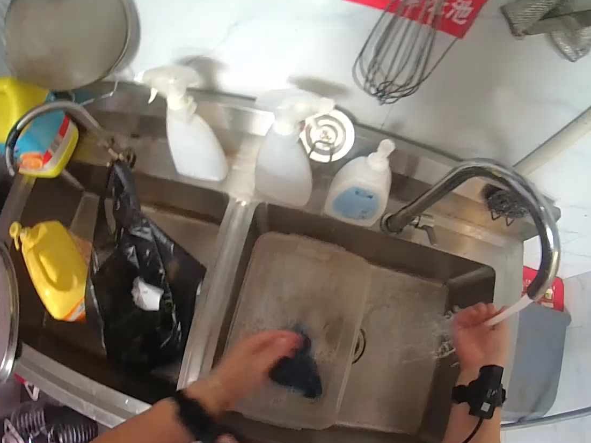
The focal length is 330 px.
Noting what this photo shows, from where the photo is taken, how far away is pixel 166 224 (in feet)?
2.912

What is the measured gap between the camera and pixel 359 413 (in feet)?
2.289

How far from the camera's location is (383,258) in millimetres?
768

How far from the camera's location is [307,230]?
74.9 cm

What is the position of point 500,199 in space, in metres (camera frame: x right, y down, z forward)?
(0.350, -0.048, 0.492)

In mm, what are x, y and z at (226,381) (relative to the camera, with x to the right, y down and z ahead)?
(-82, 179, 339)

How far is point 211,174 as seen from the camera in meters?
0.607

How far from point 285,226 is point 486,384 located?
1.739 ft

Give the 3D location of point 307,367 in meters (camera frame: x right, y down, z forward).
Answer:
(0.022, 0.319, 0.675)

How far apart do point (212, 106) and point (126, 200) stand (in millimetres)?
243

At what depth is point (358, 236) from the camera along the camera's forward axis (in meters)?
0.751

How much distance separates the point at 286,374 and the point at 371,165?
1.606ft

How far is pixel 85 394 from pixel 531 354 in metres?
1.162

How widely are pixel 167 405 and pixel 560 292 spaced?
1.226 meters

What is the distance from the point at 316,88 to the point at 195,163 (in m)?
0.253

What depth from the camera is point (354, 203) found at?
1.711 ft

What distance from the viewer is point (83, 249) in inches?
24.60

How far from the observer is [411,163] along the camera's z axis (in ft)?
1.862
